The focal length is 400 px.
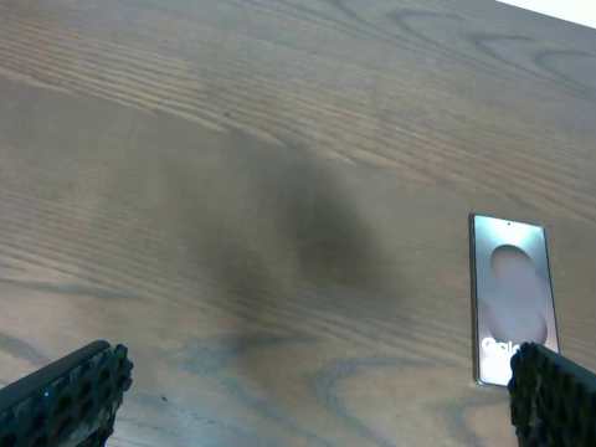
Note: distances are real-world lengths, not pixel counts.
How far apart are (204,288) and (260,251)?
57 mm

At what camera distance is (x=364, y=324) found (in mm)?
342

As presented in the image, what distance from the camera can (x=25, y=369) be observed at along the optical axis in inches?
11.95

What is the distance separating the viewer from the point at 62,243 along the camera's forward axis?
1.137 ft

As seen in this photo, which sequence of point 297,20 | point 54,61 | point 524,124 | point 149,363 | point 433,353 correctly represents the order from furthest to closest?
point 297,20, point 524,124, point 54,61, point 433,353, point 149,363

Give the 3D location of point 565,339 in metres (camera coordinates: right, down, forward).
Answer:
(0.246, 0.107, 0.354)

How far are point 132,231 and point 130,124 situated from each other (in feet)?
0.383

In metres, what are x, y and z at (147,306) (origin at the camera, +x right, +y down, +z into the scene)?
(-0.121, 0.067, 0.331)

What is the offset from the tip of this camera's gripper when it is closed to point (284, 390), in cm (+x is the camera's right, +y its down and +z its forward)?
(-1.4, 9.6, 21.9)

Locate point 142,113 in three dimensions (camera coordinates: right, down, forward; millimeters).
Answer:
(-156, -110, 413)

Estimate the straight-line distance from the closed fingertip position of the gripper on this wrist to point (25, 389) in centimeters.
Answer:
5.7

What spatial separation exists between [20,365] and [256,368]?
0.563 feet

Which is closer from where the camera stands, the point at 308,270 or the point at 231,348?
the point at 231,348

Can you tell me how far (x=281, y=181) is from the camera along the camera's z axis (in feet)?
1.295

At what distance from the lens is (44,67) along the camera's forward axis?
42.4 centimetres

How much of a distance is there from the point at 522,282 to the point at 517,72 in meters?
0.293

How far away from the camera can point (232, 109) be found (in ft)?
1.400

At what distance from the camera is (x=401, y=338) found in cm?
34.0

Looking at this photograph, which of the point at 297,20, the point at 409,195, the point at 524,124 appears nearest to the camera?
the point at 409,195

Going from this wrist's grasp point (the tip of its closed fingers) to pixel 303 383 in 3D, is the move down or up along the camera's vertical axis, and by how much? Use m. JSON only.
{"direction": "down", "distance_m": 0.092}

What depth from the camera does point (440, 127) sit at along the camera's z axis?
44.9 centimetres

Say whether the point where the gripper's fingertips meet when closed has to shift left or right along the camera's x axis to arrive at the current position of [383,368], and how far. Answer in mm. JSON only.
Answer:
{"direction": "right", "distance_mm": 66}

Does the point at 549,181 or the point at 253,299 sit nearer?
the point at 253,299

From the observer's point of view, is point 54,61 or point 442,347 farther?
point 54,61

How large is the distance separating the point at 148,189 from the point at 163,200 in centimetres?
1.8

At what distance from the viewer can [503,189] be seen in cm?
42.1

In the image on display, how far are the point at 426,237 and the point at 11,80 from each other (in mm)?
439
